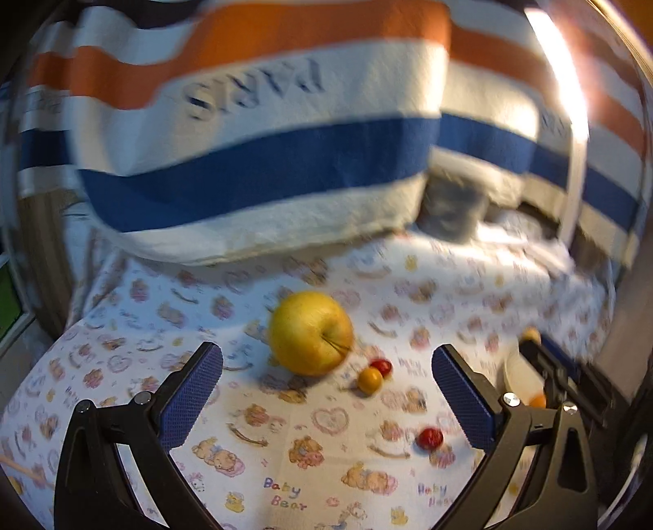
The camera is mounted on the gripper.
Is the cloth at column 275, row 442 down or up from the big yellow apple, going by the image?
[A] down
[B] up
[A] down

Is the big yellow apple broader than 44 millimeters?
[A] No
[B] Yes
[B] Yes

